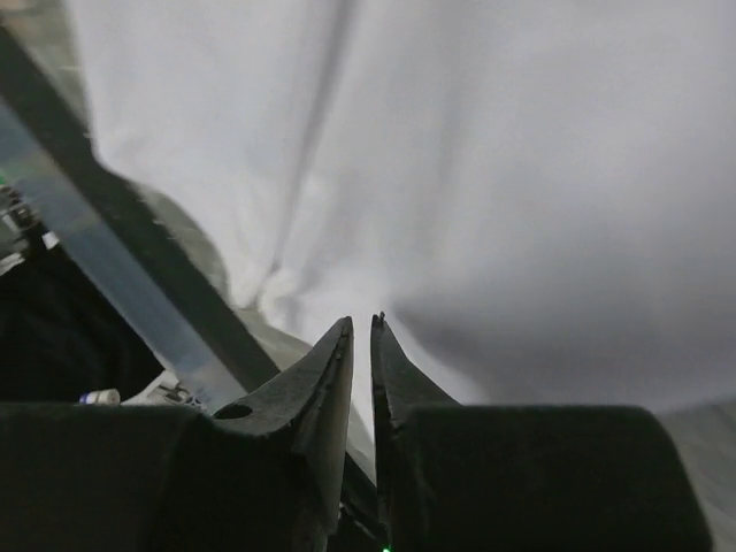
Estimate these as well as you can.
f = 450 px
> is the spot at pixel (238, 56) nearer to camera compared to the spot at pixel (644, 294)
Answer yes or no.
No.
> From the camera, how far is the spot at pixel (457, 407)? (Unit: mm) Just the number.
38
> closer one? the spot at pixel (499, 236) / the spot at pixel (340, 169)
spot at pixel (499, 236)
> What's the z-distance of the spot at pixel (196, 190) from the camera? (Unit: mm) Just the number.
209
> How far does the camera sit from the spot at pixel (175, 40)? (Unit: mm) Just the number.
145
> dist the spot at pixel (457, 407) to the spot at pixel (175, 40)? (Unit: mm) Just the number.
155
> Measure how far the spot at pixel (644, 294) and the spot at pixel (196, 190) are from each other. (Unit: mm) Just the number.
187
